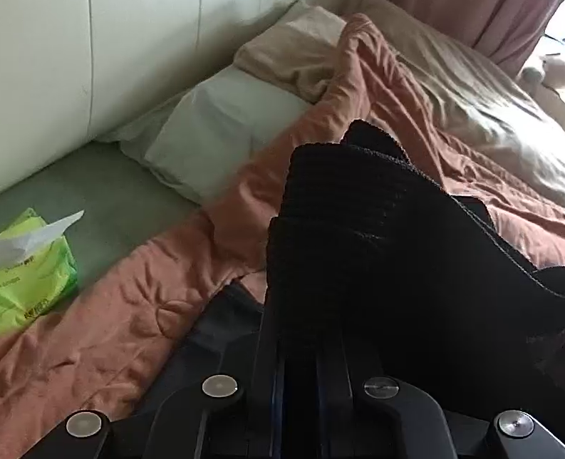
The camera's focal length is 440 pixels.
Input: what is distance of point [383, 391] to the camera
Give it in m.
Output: 0.08m.
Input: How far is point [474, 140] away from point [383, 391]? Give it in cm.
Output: Best guess: 101cm.
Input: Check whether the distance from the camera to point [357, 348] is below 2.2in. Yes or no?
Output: no
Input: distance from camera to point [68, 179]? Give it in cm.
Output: The depth is 52cm.
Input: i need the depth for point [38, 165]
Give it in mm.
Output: Around 442mm.
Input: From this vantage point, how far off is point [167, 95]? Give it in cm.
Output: Maybe 61cm.
